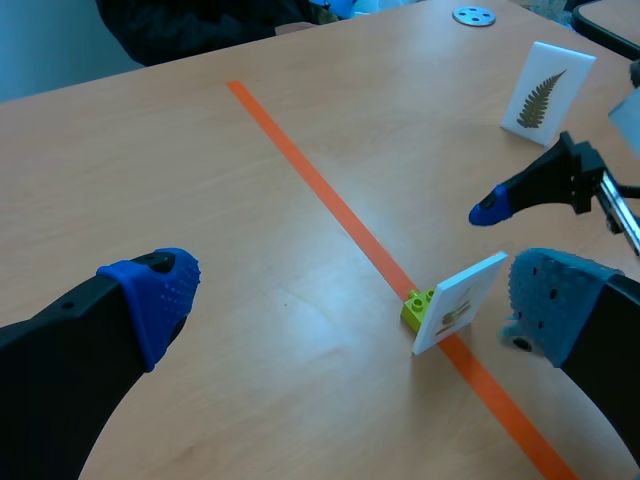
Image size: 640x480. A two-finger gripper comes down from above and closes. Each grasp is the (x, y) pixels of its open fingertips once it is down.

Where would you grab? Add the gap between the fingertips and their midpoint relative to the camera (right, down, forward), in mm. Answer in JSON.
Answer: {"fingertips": [[441, 267], [484, 321]], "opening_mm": 50, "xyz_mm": [101, 33, 286]}

